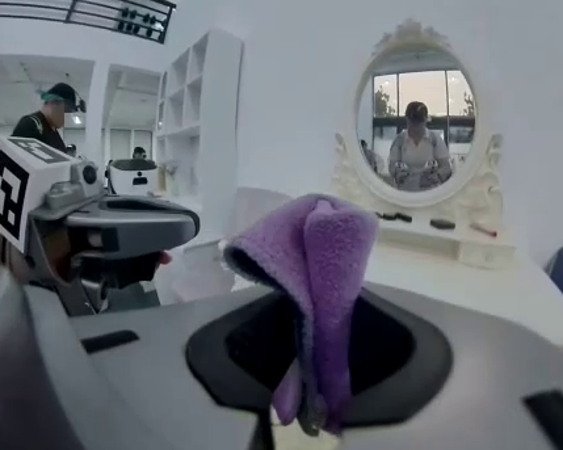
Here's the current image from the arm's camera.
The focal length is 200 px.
the cloth near (314, 255) or the point at (151, 223) in front:
the cloth near (314, 255)
the point at (215, 164) z-depth:
122.4cm
the point at (459, 226) camera distance:
48.8cm
measured distance the point at (215, 164) to the point at (352, 37):
105.1cm
more distant of the point at (442, 38) / the point at (352, 37):
the point at (352, 37)
d(the point at (230, 106), the point at (151, 223)):
134.0cm
